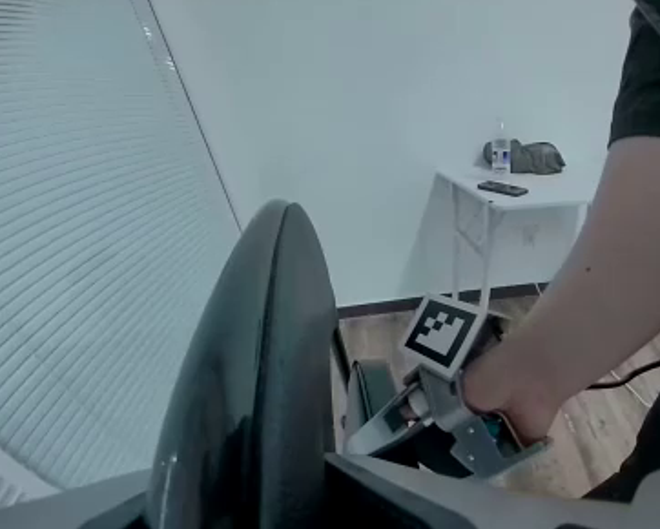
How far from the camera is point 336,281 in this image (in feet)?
5.145

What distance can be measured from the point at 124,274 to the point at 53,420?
1.167ft

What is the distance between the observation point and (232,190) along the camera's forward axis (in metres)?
1.261

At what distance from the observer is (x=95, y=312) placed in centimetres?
42.7

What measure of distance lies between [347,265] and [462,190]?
674 mm

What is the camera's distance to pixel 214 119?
43.76 inches

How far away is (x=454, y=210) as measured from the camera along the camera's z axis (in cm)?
132.7

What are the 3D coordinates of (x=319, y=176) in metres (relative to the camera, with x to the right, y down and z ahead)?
(-0.040, -0.416, 1.313)

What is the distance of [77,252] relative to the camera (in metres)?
0.418

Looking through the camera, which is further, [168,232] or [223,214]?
[223,214]

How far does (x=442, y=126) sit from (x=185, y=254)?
1.204m

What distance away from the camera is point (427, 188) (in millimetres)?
1354

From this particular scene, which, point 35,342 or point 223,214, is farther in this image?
point 223,214

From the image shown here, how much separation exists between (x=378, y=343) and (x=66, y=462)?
4.647ft

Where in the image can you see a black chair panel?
(245,391)

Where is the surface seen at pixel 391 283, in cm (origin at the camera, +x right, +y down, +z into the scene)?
(34.6, 10.2, 157.9)

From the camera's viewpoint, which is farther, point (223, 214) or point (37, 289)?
point (223, 214)

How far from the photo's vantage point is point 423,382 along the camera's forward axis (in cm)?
23.1

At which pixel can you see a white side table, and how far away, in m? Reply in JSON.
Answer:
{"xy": [509, 196], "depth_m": 0.907}
